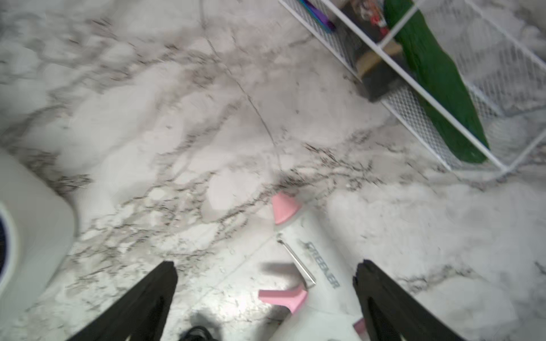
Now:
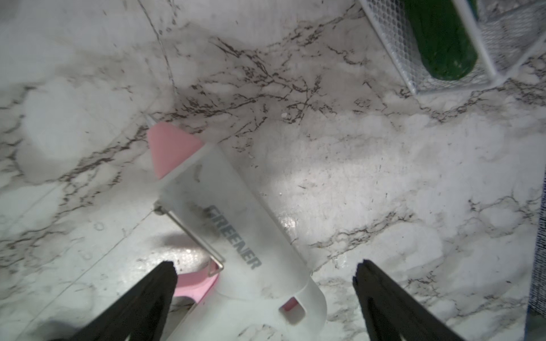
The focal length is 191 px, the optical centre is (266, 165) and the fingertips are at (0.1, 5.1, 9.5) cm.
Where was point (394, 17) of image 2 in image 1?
[423, 122]
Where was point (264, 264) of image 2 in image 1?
[342, 286]
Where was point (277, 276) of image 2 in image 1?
[350, 298]
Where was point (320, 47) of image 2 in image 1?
[370, 143]
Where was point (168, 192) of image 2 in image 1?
[286, 231]
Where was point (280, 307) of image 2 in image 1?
[354, 324]
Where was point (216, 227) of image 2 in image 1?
[312, 255]
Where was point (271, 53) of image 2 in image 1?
[338, 149]
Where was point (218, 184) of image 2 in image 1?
[313, 229]
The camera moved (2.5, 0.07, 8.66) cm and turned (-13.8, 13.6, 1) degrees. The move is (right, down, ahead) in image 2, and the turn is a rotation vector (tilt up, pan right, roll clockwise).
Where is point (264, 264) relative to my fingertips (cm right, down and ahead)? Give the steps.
Match in image 1: (342, 286)
Lens distortion: small, but non-square pixels can throw off triangulation
Estimated depth ~ 11.0 cm
Right of the camera ~ -0.1 cm
Down from the camera ~ 5.3 cm
From the fingertips = (right, down, depth) - fingertips = (-0.1, 5.3, 11.0) - (0.1, 5.1, 9.5) = (-0.2, 0.2, 1.5) cm
If I closed now, would that point be between the fingertips? maybe
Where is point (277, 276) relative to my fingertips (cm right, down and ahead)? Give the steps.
Match in image 1: (350, 298)
Lens distortion: small, but non-square pixels can throw off triangulation
Estimated depth ~ 11.3 cm
Right of the camera ~ 0.7 cm
Down from the camera ~ 6.1 cm
From the fingertips = (right, down, depth) - fingertips = (0.7, 6.1, 11.3) - (0.1, 5.1, 9.5) = (0.6, 1.0, 1.8) cm
If I closed now, would that point be between the fingertips? maybe
